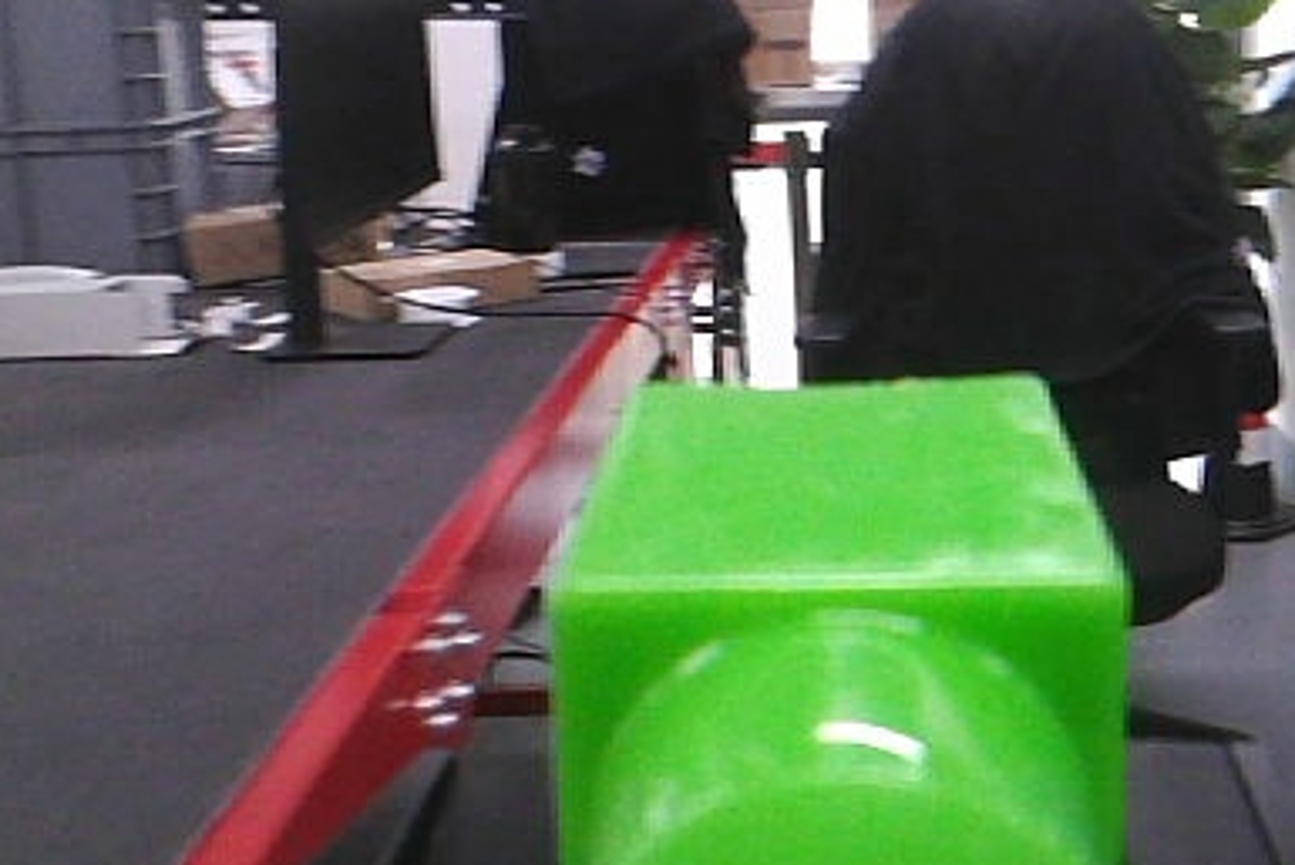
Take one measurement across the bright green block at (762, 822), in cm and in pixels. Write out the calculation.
Actual size ≈ 3.0 cm
Edge pixels: (560, 822), (1125, 822)
Size in the image = 1125 − 560 = 565 px
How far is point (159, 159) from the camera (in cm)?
220.0
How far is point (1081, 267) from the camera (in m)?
2.301
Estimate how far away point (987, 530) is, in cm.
9.5
